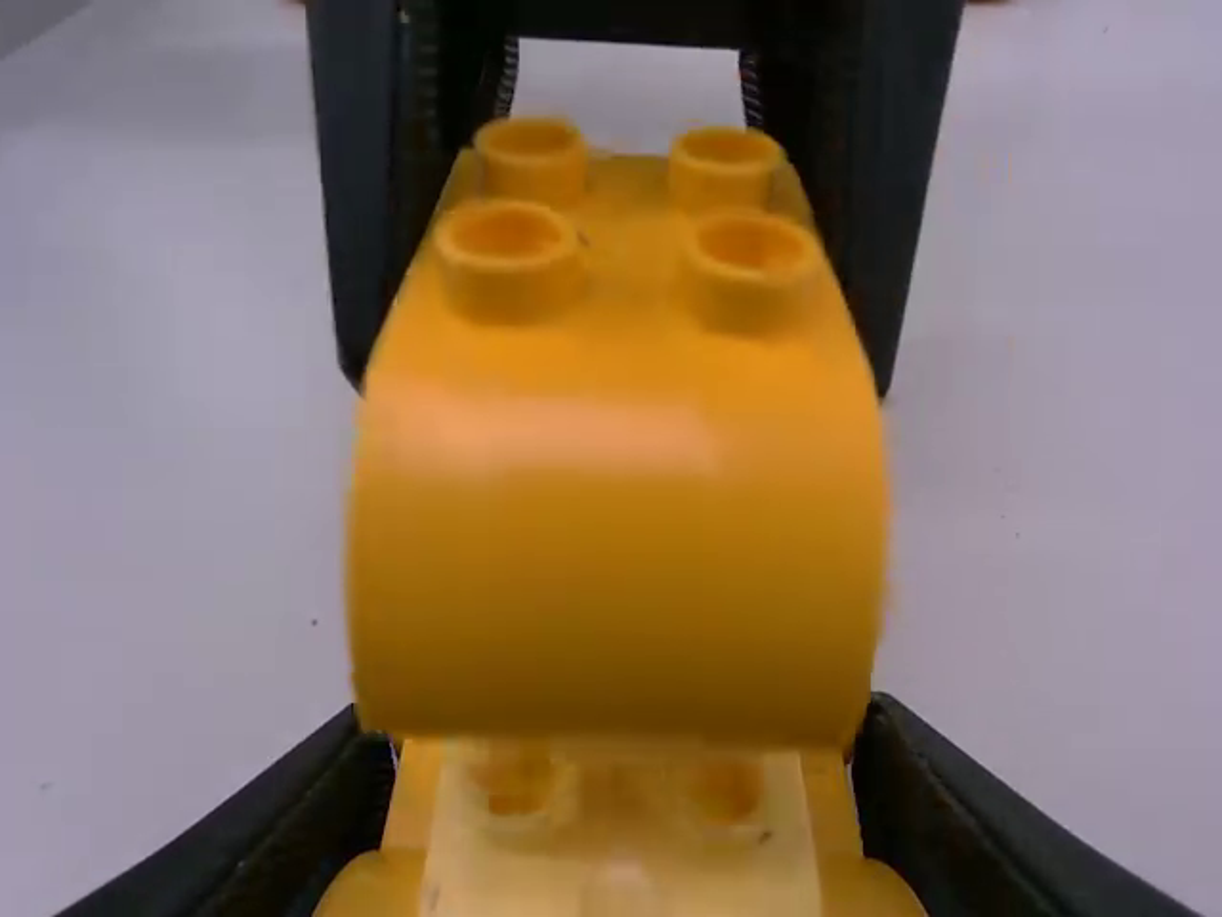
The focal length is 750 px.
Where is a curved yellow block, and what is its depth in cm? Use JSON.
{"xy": [617, 524], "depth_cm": 4.7}
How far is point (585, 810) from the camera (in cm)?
6.1
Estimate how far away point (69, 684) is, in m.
0.115
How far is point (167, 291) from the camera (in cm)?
19.1
